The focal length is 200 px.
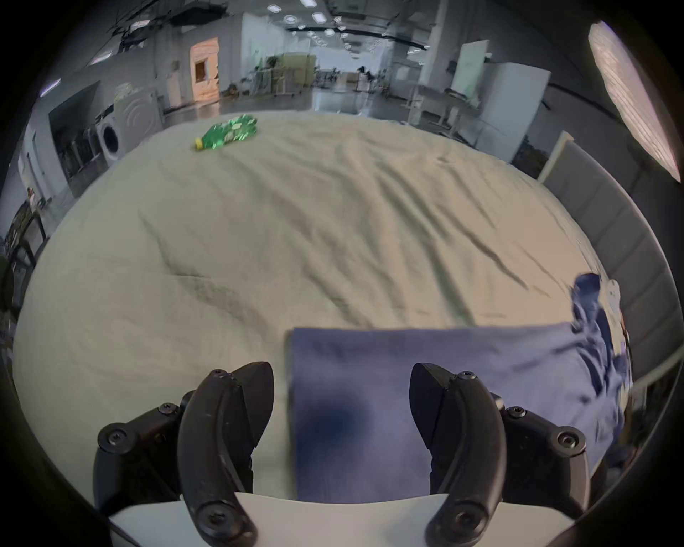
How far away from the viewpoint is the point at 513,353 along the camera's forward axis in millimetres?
143

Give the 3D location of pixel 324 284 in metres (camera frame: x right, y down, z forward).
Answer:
(-0.015, 0.008, 0.166)

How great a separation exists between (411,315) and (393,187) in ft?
0.639

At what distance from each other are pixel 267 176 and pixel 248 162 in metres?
0.068

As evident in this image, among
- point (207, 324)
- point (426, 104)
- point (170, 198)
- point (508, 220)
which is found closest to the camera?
point (207, 324)

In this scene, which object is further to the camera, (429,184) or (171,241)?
(429,184)

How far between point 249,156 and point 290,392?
1.170 ft

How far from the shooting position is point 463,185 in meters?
0.325

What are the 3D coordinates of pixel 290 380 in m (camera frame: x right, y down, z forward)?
(-0.034, 0.070, 0.120)

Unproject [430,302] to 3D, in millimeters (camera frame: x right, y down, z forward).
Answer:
(78, 25, 169)

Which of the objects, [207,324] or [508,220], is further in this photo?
[508,220]

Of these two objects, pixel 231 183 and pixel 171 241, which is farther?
pixel 231 183

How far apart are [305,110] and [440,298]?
73.4 cm

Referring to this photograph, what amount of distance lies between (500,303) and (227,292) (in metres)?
0.270

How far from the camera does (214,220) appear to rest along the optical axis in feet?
0.635

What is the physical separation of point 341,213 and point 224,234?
0.422 feet

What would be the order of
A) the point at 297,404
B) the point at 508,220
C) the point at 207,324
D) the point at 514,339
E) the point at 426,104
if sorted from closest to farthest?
the point at 297,404 → the point at 207,324 → the point at 514,339 → the point at 508,220 → the point at 426,104

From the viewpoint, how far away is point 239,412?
0.207 ft

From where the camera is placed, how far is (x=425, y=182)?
0.298 m

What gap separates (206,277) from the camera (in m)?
0.153

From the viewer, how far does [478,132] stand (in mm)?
2305

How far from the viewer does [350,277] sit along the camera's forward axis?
17.2 cm

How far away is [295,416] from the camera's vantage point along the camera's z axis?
0.106 metres
